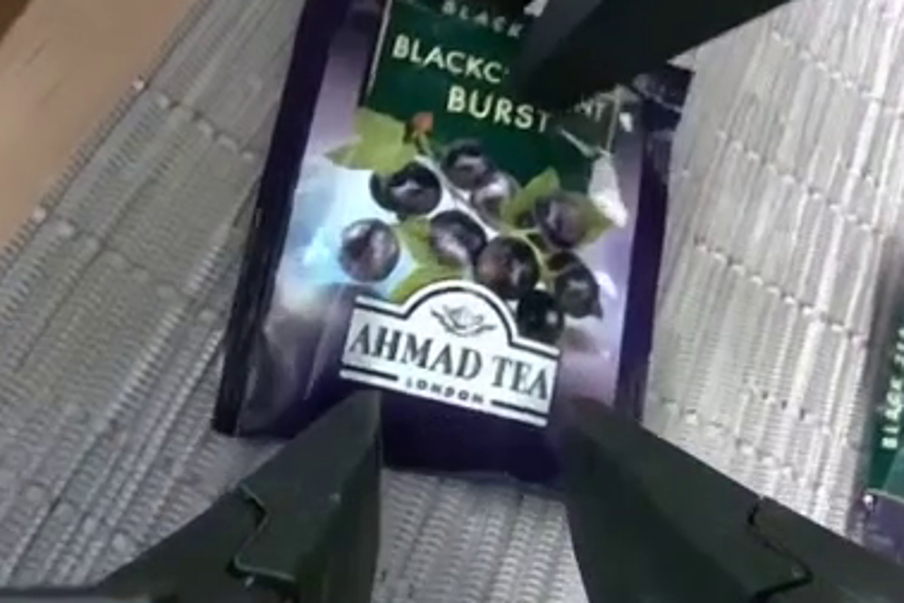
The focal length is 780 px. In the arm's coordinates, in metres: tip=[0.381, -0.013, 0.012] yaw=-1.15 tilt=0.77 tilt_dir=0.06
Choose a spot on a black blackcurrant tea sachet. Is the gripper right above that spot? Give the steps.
Black blackcurrant tea sachet: pixel (450, 223)
Going straight down, the gripper lands at: (485, 436)
Offset right in the picture ≈ -0.008 m
Offset up in the picture ≈ 0.027 m
Picture right, in the arm's axes = (cos(yaw), sin(yaw)) = (cos(-1.15), sin(-1.15)) = (0.408, -0.913)
Picture up, in the arm's axes = (-sin(yaw), cos(yaw)) = (0.913, 0.408)
Move = offset right × picture right + offset up × picture up = -0.008 × (0.408, -0.913) + 0.027 × (0.913, 0.408) = (0.021, 0.018) m
Target = tip + move = (0.381, -0.013) + (0.021, 0.018) = (0.402, 0.005) m
Distance to move = √(0.021² + 0.018²) = 0.028 m
Lined up (within 0.02 m)? 0.028 ≥ 0.02, so no
